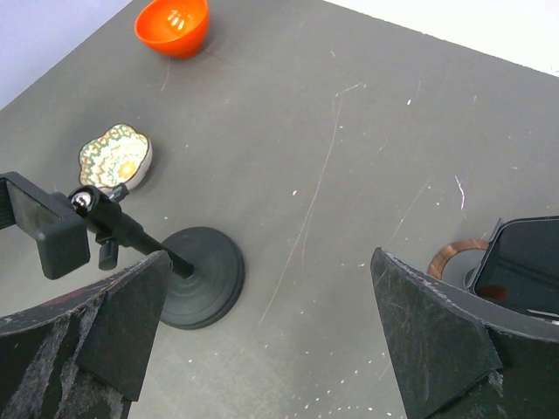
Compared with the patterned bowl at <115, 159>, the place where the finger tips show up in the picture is lower.
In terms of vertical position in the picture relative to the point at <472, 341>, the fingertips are further up.
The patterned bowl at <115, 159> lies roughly 15.4 inches from the fingertips.
